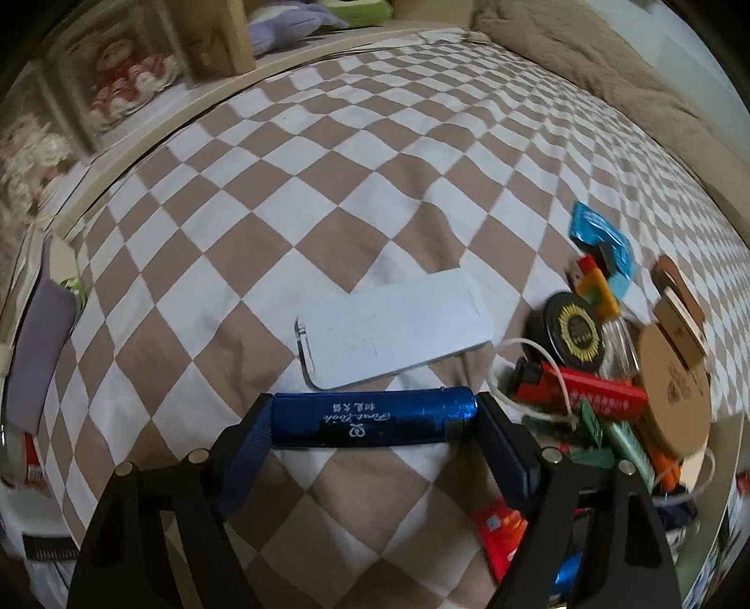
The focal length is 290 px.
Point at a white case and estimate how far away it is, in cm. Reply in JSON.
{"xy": [399, 326], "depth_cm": 12.6}
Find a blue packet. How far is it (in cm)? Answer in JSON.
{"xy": [589, 227], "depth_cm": 16.9}
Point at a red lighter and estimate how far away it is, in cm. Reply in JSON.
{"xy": [535, 383], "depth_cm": 11.1}
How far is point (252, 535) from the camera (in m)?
0.09
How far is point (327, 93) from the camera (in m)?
0.23
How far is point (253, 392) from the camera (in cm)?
11.5
